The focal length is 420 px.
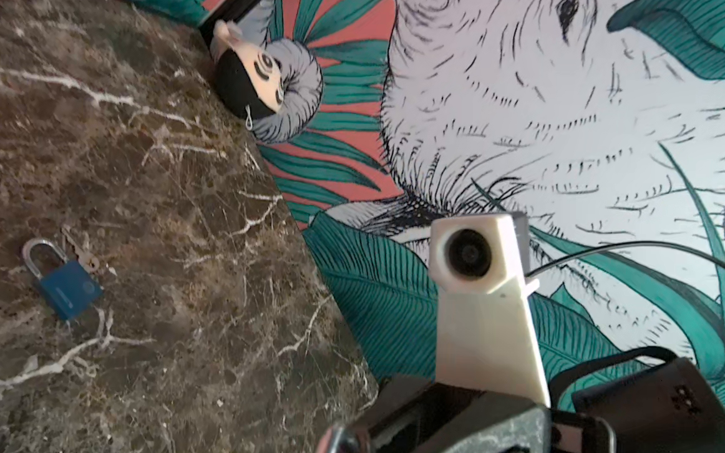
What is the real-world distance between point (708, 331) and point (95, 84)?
2.757 ft

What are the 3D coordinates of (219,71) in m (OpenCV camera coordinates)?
(-0.222, -0.221, 0.635)

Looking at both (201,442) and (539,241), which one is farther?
(539,241)

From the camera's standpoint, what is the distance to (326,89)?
28.76 inches

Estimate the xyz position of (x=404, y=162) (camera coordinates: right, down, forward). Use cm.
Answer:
(6.5, -9.8, 71.0)

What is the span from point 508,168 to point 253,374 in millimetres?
464

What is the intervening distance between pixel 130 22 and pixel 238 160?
21.6cm

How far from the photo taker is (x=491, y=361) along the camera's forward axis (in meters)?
0.200

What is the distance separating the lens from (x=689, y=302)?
2.053ft

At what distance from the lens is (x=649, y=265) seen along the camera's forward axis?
63.2 centimetres

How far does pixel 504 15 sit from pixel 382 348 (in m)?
0.536

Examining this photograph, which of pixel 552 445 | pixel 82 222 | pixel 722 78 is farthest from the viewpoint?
pixel 722 78

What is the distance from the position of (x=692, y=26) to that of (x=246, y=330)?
654 mm

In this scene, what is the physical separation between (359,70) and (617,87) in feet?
1.211

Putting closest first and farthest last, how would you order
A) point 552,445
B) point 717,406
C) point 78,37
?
point 552,445, point 717,406, point 78,37

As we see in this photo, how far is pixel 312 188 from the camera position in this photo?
2.507 ft

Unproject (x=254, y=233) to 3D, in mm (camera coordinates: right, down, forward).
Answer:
(-155, 10, 583)

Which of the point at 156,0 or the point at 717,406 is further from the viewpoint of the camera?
the point at 156,0

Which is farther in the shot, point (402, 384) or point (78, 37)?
point (78, 37)

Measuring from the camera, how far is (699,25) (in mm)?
574

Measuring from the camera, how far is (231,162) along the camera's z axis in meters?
0.610

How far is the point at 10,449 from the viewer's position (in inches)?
9.52

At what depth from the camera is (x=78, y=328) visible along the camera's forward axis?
31.1 centimetres
